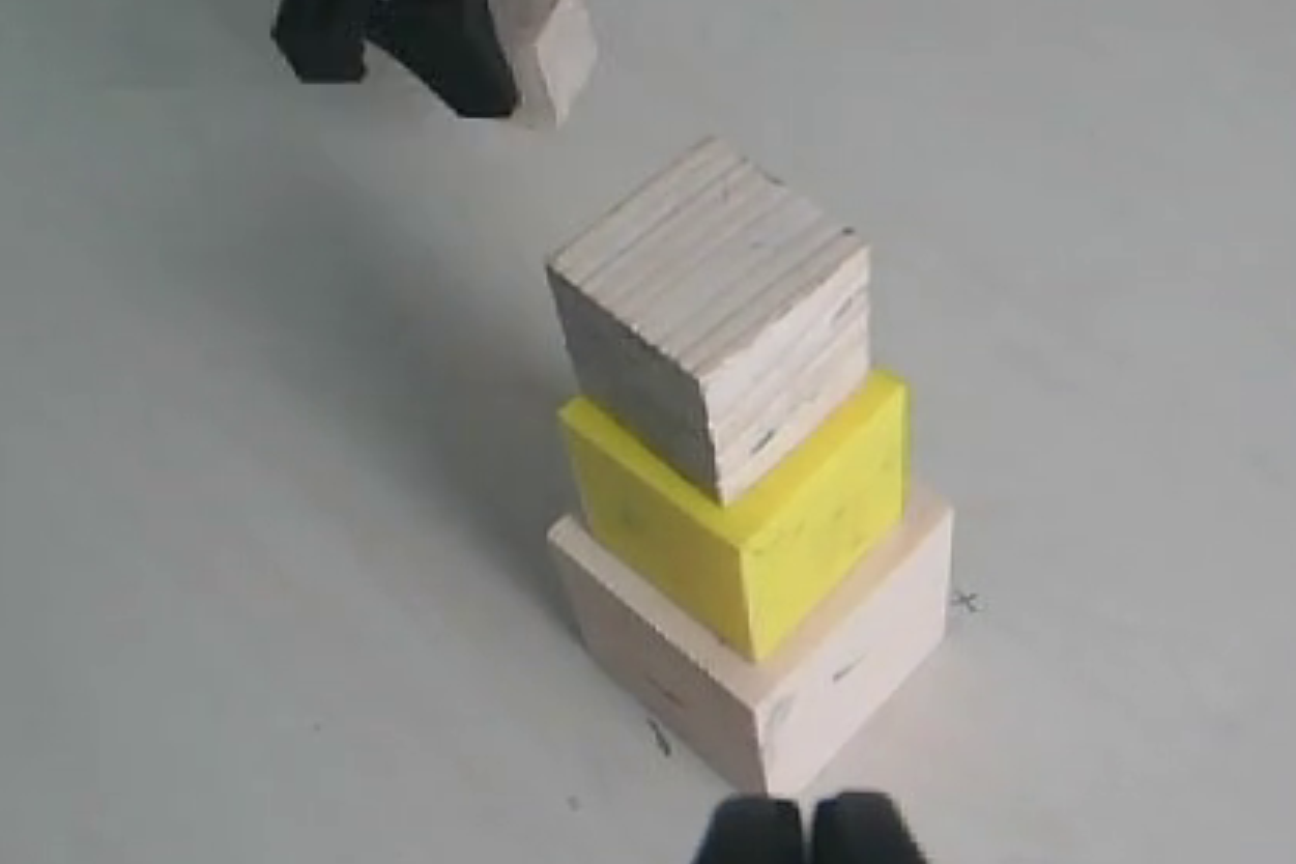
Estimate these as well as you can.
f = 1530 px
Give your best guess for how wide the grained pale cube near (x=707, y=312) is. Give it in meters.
0.067
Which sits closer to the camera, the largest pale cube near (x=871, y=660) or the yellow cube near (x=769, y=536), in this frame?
yellow cube
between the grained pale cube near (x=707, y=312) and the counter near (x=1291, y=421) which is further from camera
counter
